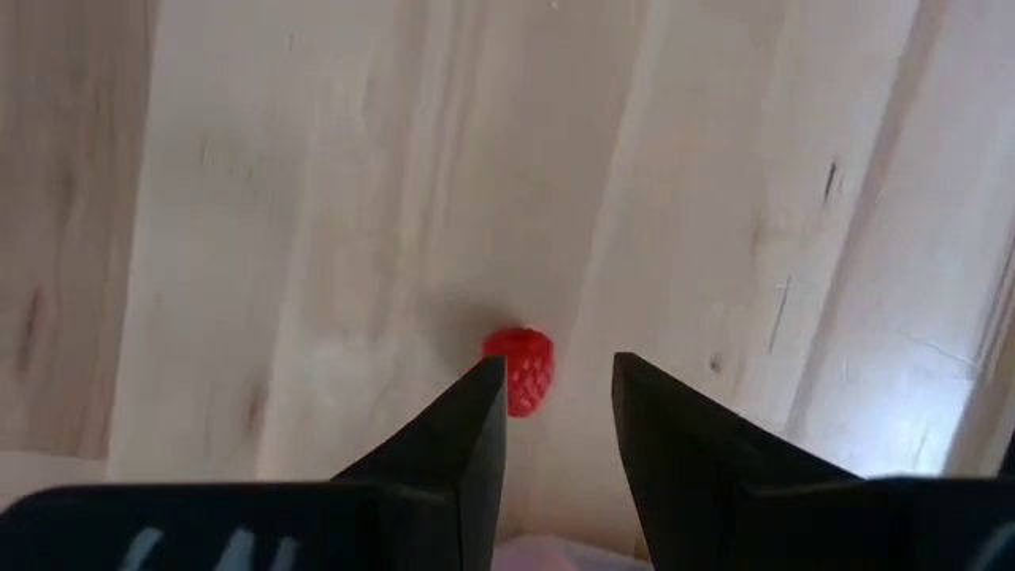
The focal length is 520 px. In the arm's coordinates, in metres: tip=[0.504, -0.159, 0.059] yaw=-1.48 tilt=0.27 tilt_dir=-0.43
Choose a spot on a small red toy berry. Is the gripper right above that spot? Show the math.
Small red toy berry: at (519, 370)
Where the gripper would land: (528, 323)
Gap right in the picture ≈ -0.005 m
Gap up in the picture ≈ -0.013 m
Picture right, in the arm's axes = (cos(yaw), sin(yaw)) = (cos(-1.48), sin(-1.48)) = (0.091, -0.996)
Picture up, in the arm's axes = (-sin(yaw), cos(yaw)) = (0.996, 0.091)
Move = gap right × picture right + gap up × picture up = -0.005 × (0.091, -0.996) + (-0.013) × (0.996, 0.091) = (-0.013, 0.004) m
Goal = tip + move = (0.504, -0.159) + (-0.013, 0.004) = (0.491, -0.155) m
Distance to move = √((-0.013)² + 0.004²) = 0.014 m
Lined up (within 0.02 m)? 0.014 < 0.02, so yes
